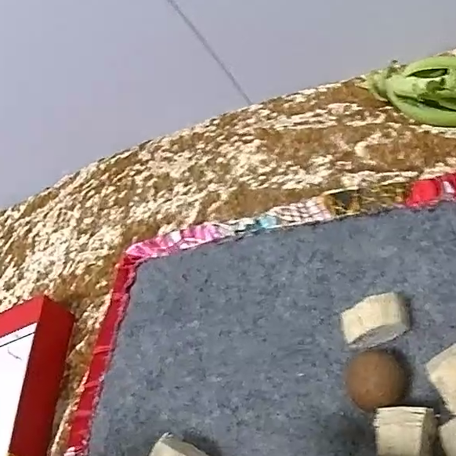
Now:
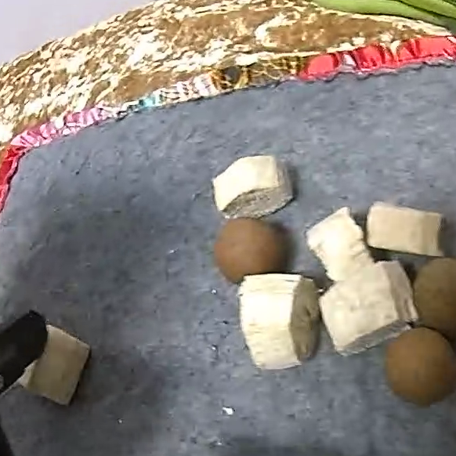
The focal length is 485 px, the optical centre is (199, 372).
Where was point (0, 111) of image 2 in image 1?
[105, 212]
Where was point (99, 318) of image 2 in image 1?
[234, 432]
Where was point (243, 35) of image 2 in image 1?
[343, 151]
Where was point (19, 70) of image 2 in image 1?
[118, 169]
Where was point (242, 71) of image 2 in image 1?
[353, 197]
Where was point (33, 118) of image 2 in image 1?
[142, 224]
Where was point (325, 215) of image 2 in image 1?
[439, 346]
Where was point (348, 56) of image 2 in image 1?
[447, 183]
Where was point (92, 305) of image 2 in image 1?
[225, 420]
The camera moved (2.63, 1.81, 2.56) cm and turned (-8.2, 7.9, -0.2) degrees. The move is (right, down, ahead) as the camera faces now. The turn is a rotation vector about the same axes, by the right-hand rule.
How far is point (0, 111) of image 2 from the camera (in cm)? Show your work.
Match in image 1: (105, 212)
Lens distortion: too large to triangulate
Depth ≈ 29.2 cm
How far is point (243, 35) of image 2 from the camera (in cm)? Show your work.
Match in image 1: (343, 151)
Lens distortion: too large to triangulate
Depth ≈ 20.7 cm
